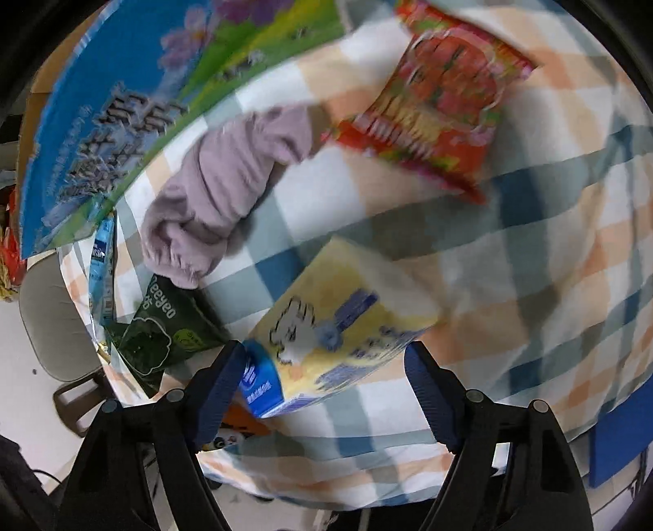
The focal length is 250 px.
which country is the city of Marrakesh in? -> Marrakesh is in Morocco.
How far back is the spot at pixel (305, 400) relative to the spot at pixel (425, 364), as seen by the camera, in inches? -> 1.0
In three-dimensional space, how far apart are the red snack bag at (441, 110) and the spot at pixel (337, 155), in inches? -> 2.5
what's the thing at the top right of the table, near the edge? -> It's a shiny red snack packet with a picture of food on it.
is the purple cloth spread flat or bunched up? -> It's bunched up.
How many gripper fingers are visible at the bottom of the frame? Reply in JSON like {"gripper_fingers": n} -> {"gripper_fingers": 2}
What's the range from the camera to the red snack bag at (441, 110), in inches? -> 3.7
